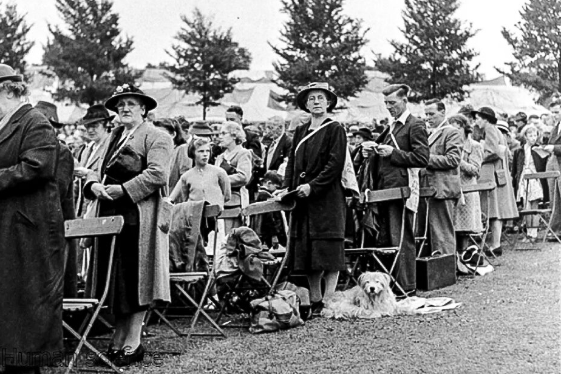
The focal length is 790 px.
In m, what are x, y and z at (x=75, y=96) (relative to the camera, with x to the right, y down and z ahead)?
(-3.44, -1.52, 13.23)

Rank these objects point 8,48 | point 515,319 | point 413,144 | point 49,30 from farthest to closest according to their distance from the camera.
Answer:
point 49,30
point 8,48
point 413,144
point 515,319

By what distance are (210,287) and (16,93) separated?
105 inches

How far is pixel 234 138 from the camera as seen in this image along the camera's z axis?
316 inches

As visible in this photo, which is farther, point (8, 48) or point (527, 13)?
point (8, 48)

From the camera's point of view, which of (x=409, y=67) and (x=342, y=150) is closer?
(x=342, y=150)

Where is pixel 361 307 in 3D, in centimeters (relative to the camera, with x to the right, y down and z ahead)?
(67, 100, 657)

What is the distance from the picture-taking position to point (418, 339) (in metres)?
5.75

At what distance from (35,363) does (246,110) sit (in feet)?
31.8

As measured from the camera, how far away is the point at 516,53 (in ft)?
23.3

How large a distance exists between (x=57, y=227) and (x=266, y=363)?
173 centimetres

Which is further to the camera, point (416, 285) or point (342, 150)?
point (416, 285)

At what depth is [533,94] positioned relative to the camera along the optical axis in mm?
8231

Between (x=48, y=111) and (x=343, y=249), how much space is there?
2670 millimetres

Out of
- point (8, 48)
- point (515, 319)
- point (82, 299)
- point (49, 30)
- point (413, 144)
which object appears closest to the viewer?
point (82, 299)

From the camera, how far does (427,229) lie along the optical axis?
324 inches

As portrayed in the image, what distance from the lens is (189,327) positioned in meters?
6.12

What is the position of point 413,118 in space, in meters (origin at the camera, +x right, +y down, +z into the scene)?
(1.25, -0.65, 7.49)

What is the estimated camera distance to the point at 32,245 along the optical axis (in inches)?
162

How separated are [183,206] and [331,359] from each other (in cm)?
173

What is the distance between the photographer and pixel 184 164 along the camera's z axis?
8189 millimetres

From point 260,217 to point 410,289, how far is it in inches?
64.5

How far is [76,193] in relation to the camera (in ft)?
24.4
